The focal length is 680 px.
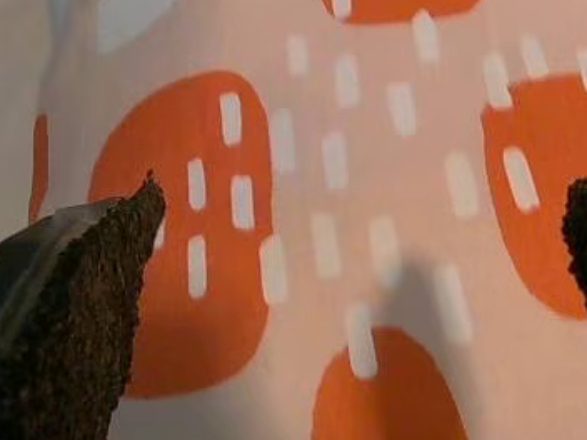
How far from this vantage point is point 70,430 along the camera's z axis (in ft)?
0.25

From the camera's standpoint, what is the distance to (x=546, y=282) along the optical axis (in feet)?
0.51

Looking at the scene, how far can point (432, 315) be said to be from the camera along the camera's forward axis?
159 mm

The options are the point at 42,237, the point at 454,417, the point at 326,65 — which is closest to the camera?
the point at 42,237

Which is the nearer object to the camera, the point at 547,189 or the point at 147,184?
the point at 147,184

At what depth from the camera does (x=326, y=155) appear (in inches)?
7.22

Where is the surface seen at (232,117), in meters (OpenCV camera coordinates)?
(-0.017, -0.029, 0.192)

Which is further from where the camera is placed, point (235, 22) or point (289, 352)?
point (235, 22)

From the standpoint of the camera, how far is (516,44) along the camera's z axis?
0.18m

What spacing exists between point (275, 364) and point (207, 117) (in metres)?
0.07

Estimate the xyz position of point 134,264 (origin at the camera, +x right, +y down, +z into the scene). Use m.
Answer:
(-0.024, 0.006, 0.102)

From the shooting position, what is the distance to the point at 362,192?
17.5cm

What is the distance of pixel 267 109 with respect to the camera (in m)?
0.19

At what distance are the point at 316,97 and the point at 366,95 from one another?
0.048 ft

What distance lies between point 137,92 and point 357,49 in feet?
0.22

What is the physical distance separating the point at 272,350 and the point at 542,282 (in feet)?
0.21

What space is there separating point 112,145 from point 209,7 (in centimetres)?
5.2

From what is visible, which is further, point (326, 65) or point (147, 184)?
point (326, 65)

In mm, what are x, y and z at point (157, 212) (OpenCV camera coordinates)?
(-23, -1, 116)

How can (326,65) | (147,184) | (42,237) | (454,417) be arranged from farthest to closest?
1. (326,65)
2. (454,417)
3. (147,184)
4. (42,237)

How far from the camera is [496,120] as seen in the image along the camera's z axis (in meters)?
0.17

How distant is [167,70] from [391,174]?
75 mm

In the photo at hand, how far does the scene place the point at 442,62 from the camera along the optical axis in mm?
184
